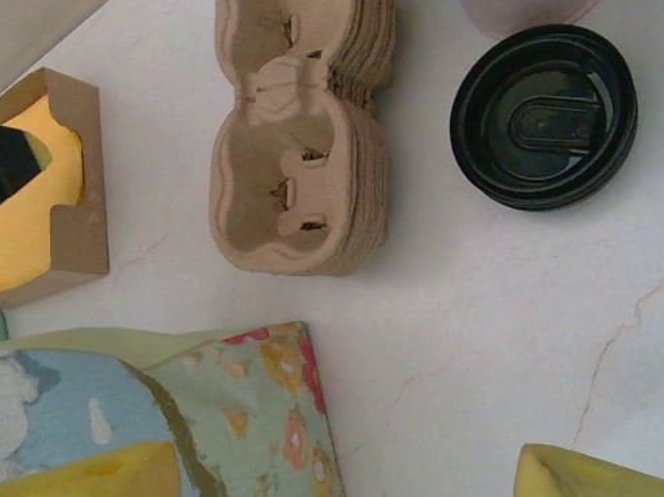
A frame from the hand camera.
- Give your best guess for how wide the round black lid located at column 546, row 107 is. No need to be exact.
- It measures about 9 centimetres.
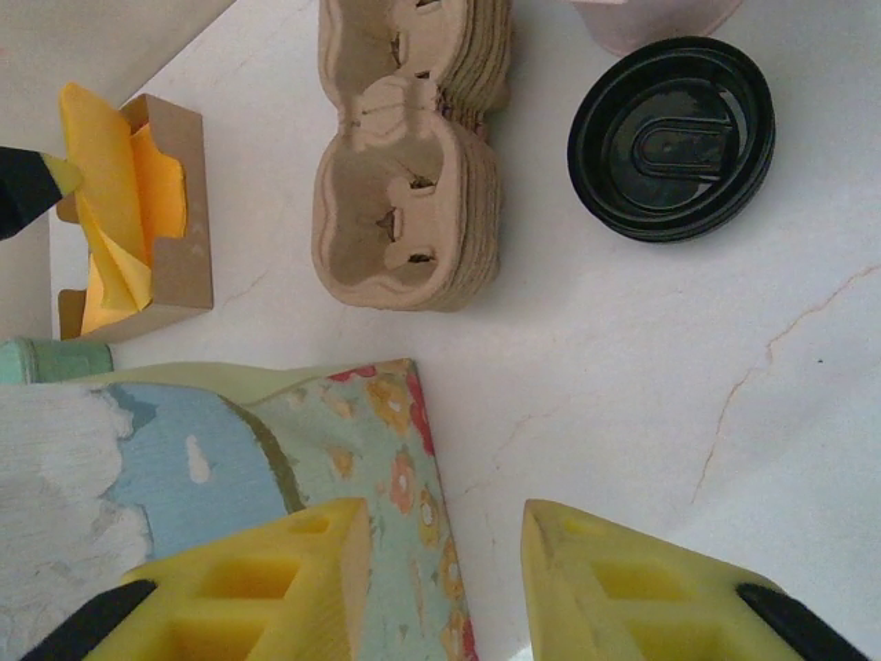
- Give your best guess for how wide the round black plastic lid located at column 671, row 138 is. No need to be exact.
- It measures about 9 centimetres.
